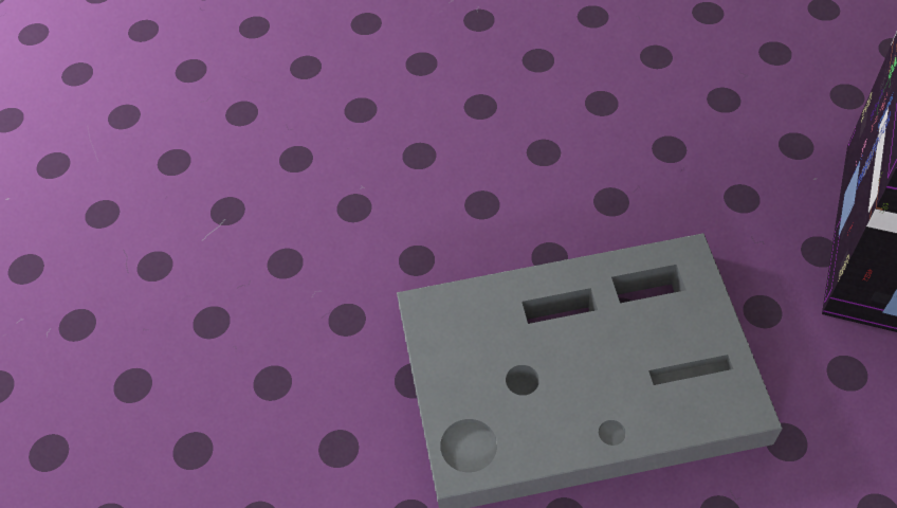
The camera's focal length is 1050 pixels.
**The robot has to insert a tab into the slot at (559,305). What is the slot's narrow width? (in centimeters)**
1.3cm

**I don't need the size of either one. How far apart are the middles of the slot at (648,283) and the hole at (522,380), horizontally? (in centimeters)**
8.2cm

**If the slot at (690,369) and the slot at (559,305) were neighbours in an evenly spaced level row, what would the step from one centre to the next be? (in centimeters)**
6.9cm

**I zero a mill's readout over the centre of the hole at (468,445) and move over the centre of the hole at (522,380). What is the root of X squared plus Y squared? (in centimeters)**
4.1cm

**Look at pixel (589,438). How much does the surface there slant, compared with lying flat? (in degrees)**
0°

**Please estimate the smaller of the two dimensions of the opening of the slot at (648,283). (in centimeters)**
1.5cm

